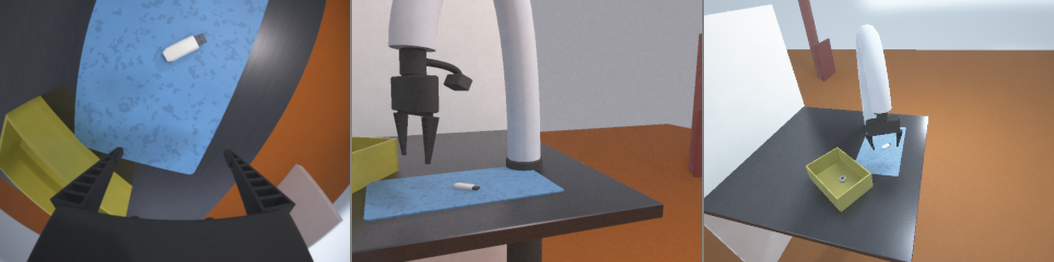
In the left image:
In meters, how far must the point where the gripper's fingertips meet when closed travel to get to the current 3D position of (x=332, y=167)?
2.67

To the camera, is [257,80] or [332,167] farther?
[332,167]

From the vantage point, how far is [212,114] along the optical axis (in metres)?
0.21

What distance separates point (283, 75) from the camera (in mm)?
186

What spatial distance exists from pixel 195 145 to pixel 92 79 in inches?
6.78

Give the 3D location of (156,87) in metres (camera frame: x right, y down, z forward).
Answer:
(-0.023, -0.053, 0.191)

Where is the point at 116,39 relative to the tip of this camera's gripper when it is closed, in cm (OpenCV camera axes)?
(-6.8, -12.9, 1.2)

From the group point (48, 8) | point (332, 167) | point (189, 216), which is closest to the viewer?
point (48, 8)

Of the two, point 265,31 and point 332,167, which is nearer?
point 265,31

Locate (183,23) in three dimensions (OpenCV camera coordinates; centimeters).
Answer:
(0.9, -12.5, 15.4)

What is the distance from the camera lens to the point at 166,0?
14.0cm

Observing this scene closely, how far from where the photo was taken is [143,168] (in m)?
0.25

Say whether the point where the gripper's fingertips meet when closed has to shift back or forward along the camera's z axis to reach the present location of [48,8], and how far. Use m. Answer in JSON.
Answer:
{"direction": "back", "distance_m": 0.023}

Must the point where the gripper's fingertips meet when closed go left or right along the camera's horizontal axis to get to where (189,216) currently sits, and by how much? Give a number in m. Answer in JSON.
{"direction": "right", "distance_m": 0.035}

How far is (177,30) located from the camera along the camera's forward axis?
0.519 ft

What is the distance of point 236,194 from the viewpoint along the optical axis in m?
1.43

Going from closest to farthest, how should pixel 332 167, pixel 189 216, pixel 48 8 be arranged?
pixel 48 8 < pixel 189 216 < pixel 332 167

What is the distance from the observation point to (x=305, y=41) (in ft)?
0.52

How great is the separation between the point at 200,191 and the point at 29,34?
40.8 cm

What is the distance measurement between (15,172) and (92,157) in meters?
0.19

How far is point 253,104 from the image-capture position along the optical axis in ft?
0.68

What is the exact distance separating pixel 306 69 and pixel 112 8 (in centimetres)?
132.6

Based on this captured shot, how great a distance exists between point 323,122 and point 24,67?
1.94m

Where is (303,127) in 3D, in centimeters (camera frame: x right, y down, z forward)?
(114.2, -2.8, 109.0)

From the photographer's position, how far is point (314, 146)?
120.6cm

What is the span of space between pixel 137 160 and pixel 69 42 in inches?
7.97

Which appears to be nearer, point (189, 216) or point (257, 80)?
point (257, 80)
